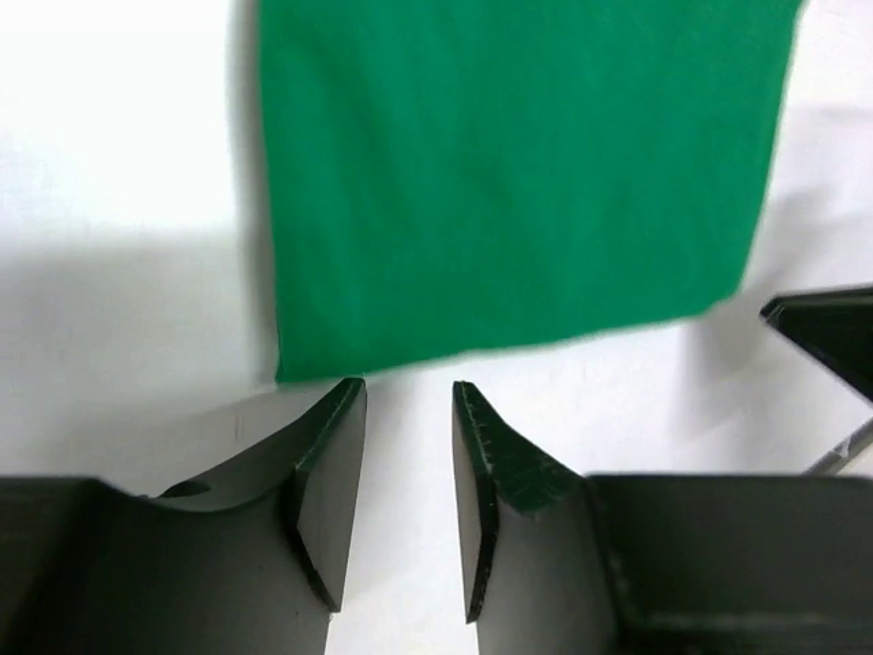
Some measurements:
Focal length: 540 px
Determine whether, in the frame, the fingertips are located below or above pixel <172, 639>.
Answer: above
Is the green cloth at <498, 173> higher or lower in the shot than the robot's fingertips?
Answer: higher
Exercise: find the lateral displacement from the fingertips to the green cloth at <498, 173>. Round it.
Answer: 3cm right
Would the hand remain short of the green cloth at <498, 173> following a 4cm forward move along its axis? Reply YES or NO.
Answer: YES
